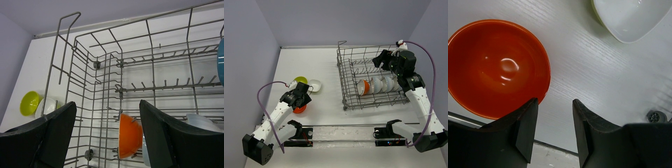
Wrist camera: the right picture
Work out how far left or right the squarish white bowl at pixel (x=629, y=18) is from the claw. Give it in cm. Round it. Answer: Right: 11 centimeters.
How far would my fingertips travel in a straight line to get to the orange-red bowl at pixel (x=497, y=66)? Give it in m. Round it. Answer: 0.10 meters.
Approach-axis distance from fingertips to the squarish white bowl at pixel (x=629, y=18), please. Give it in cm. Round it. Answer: 13 centimeters.
